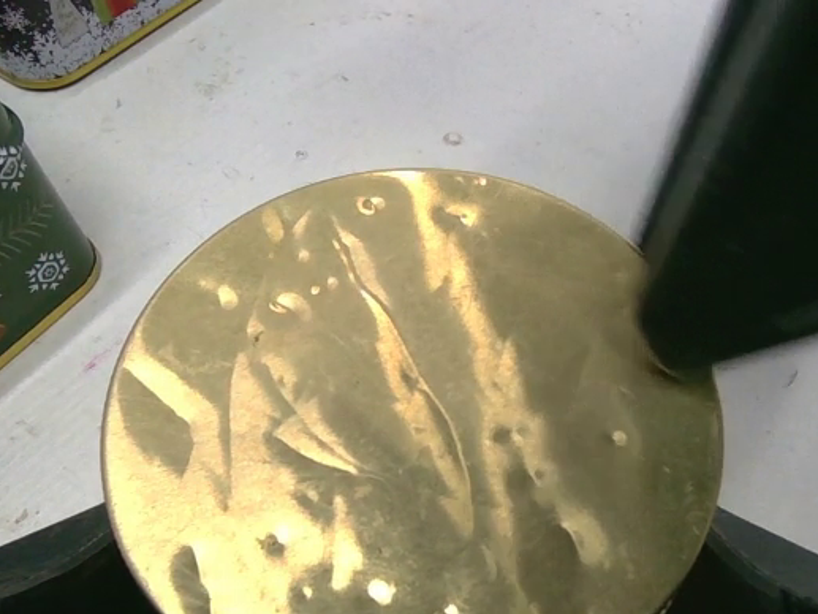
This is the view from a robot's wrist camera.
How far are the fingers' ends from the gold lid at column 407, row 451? 6 centimetres
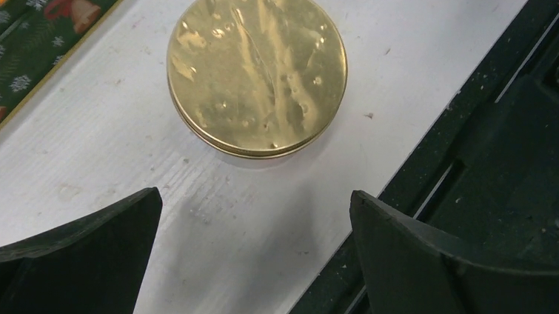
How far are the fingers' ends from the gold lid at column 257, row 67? 6 centimetres
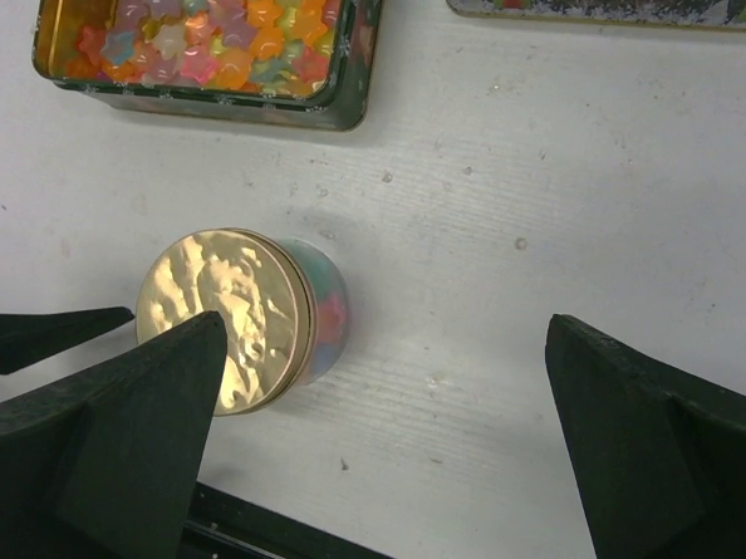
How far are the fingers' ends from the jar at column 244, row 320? 11 centimetres
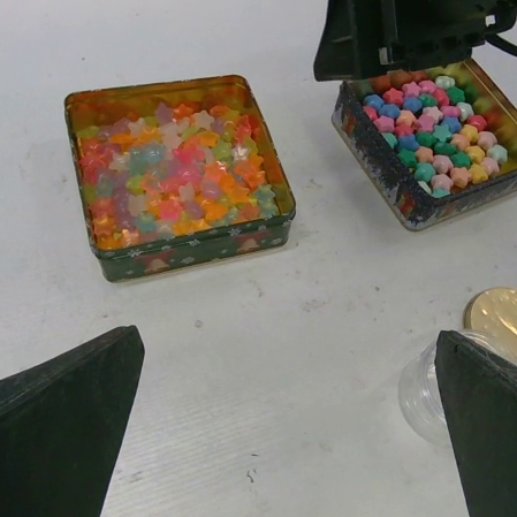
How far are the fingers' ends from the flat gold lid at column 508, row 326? 37 centimetres
